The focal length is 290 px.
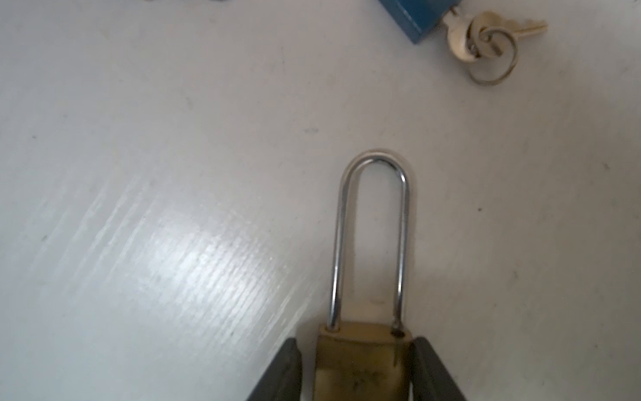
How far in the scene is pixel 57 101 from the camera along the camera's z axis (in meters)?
0.098

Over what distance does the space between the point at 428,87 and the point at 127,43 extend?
9.4 centimetres

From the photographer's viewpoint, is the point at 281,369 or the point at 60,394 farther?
the point at 60,394

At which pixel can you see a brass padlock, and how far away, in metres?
(361, 380), 0.089 metres

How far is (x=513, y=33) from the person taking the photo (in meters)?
0.085

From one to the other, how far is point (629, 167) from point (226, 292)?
14.4cm

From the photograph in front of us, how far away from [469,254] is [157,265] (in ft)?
0.334

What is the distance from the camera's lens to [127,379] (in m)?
0.104

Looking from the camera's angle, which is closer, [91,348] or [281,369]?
[281,369]

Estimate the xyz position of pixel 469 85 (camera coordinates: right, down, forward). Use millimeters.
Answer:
(50, -36, 90)

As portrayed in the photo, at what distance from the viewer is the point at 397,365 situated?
7.9cm

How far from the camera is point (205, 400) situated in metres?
0.104

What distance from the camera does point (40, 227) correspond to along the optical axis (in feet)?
0.332

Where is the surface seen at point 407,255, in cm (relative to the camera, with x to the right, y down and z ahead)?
(3.0, 1.7, 9.7)

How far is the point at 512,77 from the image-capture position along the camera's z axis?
3.51 inches

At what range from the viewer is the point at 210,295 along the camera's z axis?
0.101 metres

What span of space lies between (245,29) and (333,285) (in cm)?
8.1
